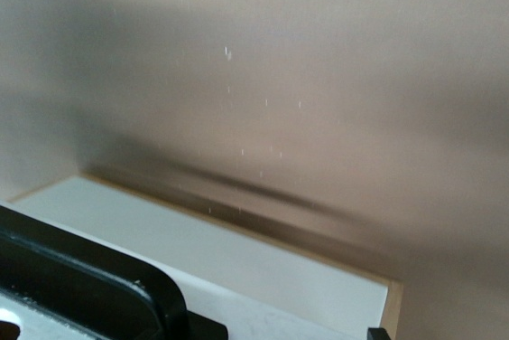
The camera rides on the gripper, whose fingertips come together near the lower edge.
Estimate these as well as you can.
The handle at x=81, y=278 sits 9.1 centimeters from the gripper's fingertips.
